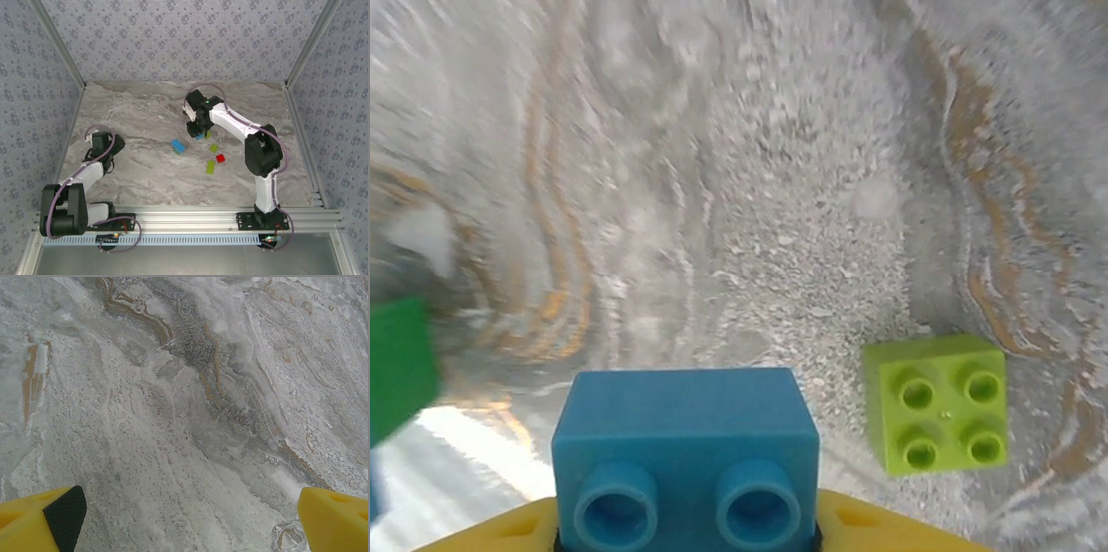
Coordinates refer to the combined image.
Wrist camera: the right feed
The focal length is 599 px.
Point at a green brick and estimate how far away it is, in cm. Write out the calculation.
Position in the image: (395, 367)
Endpoints: (385, 303), (408, 423)
Apparent size = √((408 − 385)² + (423 − 303)²) = 122 px
Real size ≈ 3.3 cm
Depth = focal length × real size / apparent size = 599 × 3.3 / 122 = 16.2 cm
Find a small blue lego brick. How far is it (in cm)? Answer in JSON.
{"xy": [685, 436], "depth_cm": 7.0}
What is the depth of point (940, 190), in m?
0.162
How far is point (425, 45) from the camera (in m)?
0.161
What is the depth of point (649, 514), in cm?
6.9
